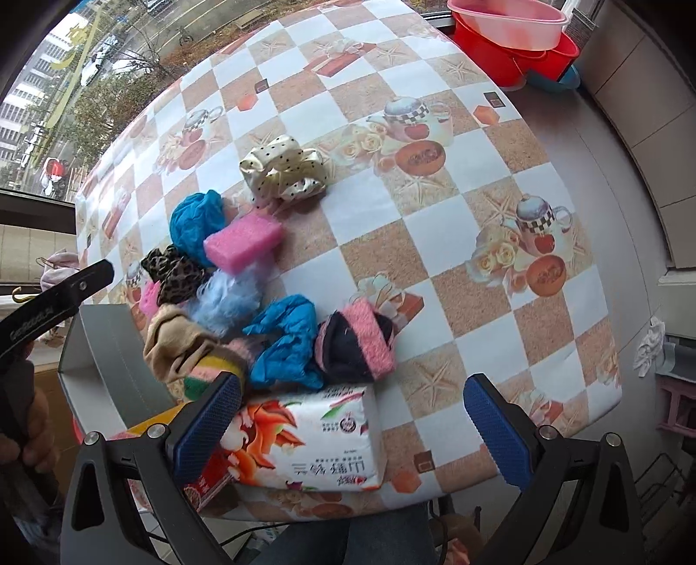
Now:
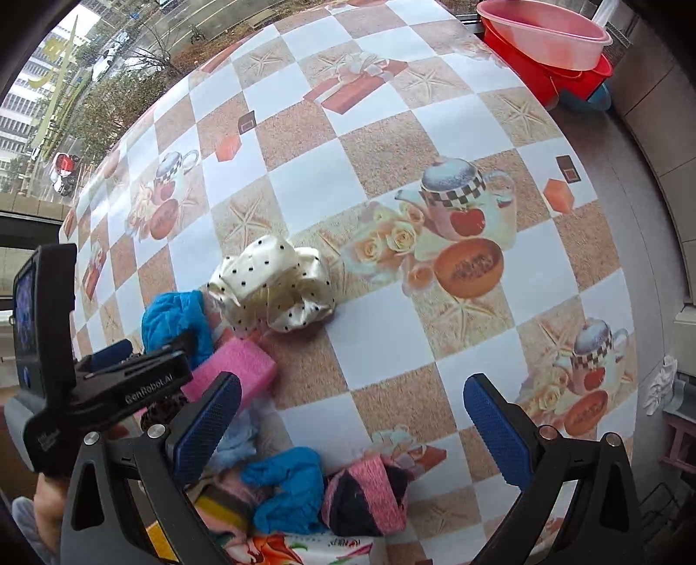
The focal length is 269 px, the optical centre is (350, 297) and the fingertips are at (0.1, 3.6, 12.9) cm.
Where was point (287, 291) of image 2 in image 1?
[293, 174]
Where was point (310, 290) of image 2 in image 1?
[310, 173]
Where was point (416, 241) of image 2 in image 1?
[382, 144]
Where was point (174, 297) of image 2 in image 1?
[200, 195]
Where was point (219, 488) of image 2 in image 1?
[221, 348]
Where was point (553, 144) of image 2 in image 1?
[481, 86]
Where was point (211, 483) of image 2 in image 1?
[214, 346]
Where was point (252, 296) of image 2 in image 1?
[273, 163]
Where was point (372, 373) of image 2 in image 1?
[355, 231]
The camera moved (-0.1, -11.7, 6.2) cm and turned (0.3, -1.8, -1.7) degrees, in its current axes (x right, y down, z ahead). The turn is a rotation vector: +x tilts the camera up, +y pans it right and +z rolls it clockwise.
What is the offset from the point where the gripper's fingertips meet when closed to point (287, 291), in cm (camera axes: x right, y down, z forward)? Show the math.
Match in image 1: (293, 174)
Lens distortion: too large to triangulate
Estimated depth ~ 16.6 cm
Right of the camera = (x - centre x) * depth / focal length = (287 - 350) * 16.6 / 269 = -3.9 cm
Down from the camera = (y - centre y) * depth / focal length = (291 - 297) * 16.6 / 269 = -0.4 cm
Offset = (right, down, depth) - fingertips = (-3.9, -0.4, 16.6) - (0.1, 3.6, 12.9) = (-4.0, -4.0, 3.7) cm
Would the fingertips close on that exact spot? no
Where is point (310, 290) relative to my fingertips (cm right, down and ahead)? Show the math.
Match in image 1: (310, 173)
Lens distortion: too large to triangulate
Estimated depth ~ 17.1 cm
Right of the camera = (x - centre x) * depth / focal length = (310 - 350) * 17.1 / 269 = -2.5 cm
Down from the camera = (y - centre y) * depth / focal length = (290 - 297) * 17.1 / 269 = -0.4 cm
Offset = (right, down, depth) - fingertips = (-2.5, -0.4, 17.1) - (0.1, 3.6, 12.9) = (-2.6, -4.0, 4.2) cm
Would the fingertips close on that exact spot? no
